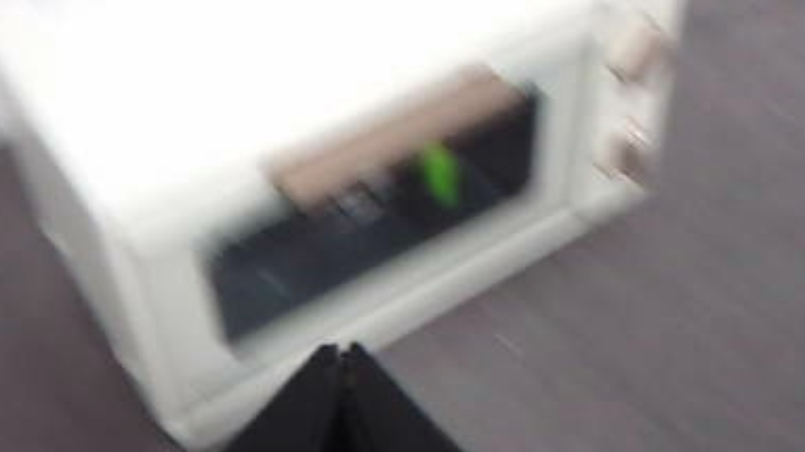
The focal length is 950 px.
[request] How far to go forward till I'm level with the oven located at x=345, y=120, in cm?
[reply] 34.0 cm more.
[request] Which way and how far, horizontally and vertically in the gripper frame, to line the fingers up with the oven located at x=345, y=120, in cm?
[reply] Shift 0.2 cm to the right and 6.2 cm down.
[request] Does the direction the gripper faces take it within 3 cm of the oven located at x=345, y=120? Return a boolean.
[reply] False
